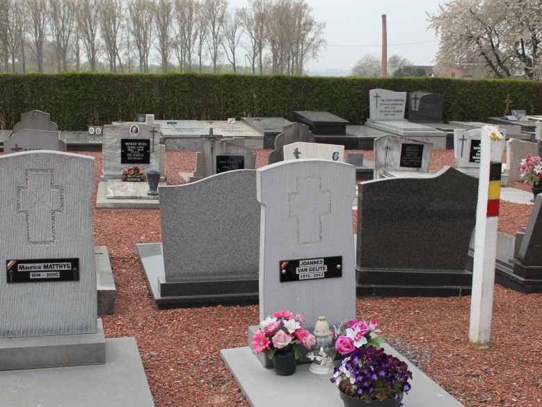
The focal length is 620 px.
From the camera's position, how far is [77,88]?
60.8 feet

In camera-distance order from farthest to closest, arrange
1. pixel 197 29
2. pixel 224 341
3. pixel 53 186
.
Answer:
pixel 197 29
pixel 224 341
pixel 53 186

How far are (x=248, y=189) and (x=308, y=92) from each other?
15.5 m

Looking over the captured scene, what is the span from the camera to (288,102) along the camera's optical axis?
20660 millimetres

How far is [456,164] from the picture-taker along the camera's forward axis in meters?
13.4

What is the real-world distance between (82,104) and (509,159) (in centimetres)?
1222

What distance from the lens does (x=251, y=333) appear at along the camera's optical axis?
4.57 m

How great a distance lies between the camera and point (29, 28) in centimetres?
5728

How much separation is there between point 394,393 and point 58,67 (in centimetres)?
5603

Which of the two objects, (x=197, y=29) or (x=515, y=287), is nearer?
(x=515, y=287)

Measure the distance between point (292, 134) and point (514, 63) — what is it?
78.9ft

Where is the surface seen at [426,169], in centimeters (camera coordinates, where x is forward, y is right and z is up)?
(1140, 282, 61)

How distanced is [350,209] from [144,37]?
56846mm

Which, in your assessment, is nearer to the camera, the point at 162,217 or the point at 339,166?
the point at 339,166

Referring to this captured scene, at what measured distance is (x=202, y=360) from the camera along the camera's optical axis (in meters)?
4.61

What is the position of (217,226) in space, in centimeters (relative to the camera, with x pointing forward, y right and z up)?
(577, -50, -22)

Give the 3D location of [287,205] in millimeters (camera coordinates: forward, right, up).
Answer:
(4367, 111, -12)

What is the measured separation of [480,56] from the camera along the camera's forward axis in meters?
37.0

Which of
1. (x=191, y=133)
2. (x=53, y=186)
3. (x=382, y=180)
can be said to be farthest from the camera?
(x=191, y=133)

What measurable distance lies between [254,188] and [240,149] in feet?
14.6

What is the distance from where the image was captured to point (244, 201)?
19.0ft

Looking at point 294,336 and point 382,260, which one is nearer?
point 294,336

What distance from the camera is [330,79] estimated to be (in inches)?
823
